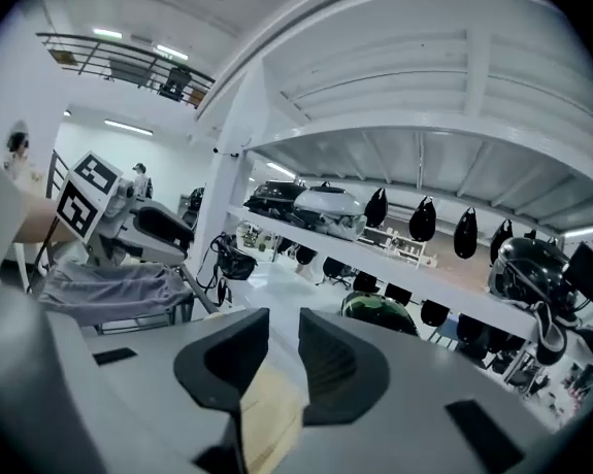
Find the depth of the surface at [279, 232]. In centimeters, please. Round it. 63cm
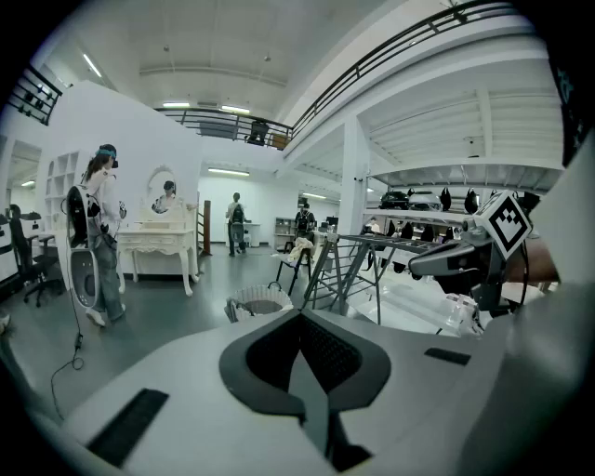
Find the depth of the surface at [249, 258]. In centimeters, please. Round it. 309cm
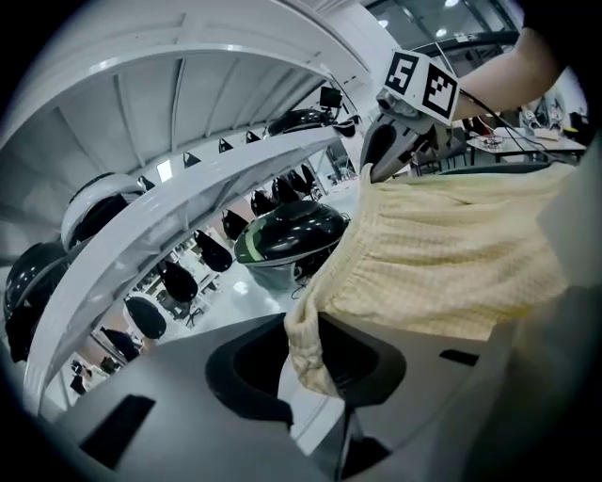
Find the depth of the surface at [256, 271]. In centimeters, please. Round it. 50cm
